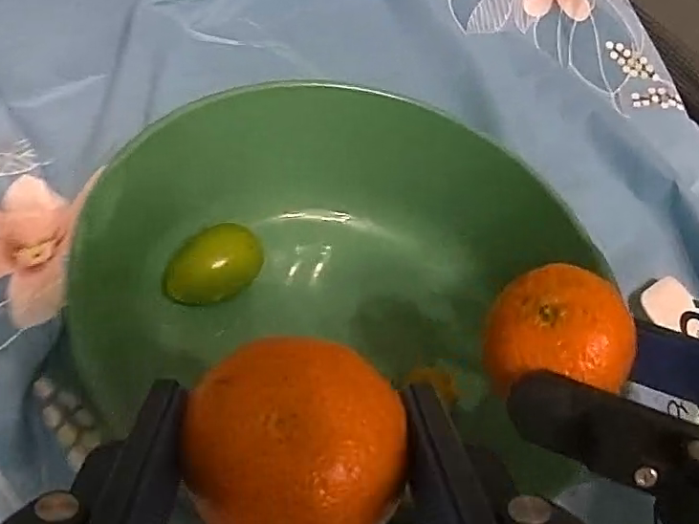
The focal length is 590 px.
In this photo, the way the green bowl at (x=329, y=161) must go, left or right, to reach the green tomato at (x=214, y=264) is left.
Pushing the orange at (x=295, y=447) to the green tomato at (x=214, y=264) moves it, in depth from the camera, farther
the green bowl at (x=329, y=161) is the destination; in depth from the camera, the orange at (x=295, y=447) goes farther
The green tomato at (x=214, y=264) is the target; the vertical direction the orange at (x=295, y=447) needs to travel in the image is up.
Looking at the image, the green tomato at (x=214, y=264) is positioned relative to the green bowl at (x=329, y=161) in this vertical direction: down.
